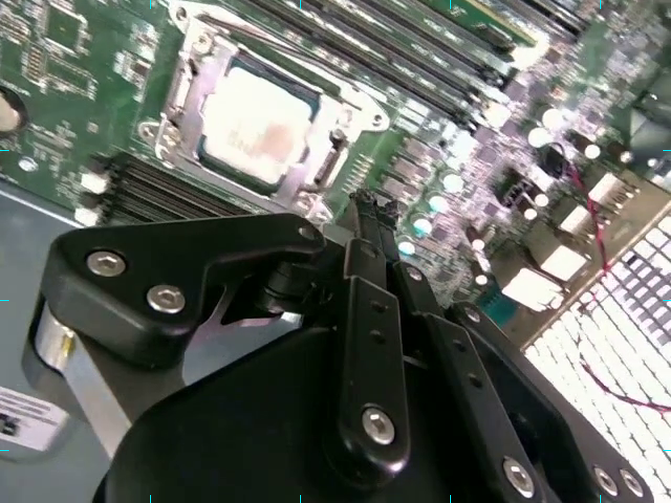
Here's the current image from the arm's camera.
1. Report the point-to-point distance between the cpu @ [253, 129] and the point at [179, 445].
Looks like 15.6 cm.
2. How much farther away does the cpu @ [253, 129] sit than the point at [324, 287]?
It's 7.6 cm deeper.
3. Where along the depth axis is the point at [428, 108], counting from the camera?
Around 18.5 cm.
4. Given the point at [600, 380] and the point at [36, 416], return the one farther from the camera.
The point at [36, 416], by depth.
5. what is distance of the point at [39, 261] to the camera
19.7 cm or so.
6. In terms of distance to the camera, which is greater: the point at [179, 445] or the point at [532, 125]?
Looks like the point at [532, 125].
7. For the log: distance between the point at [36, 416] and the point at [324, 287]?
Roughly 27.5 cm in a straight line.
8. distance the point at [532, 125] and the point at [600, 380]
11.1 cm
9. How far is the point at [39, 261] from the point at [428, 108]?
About 19.6 cm.
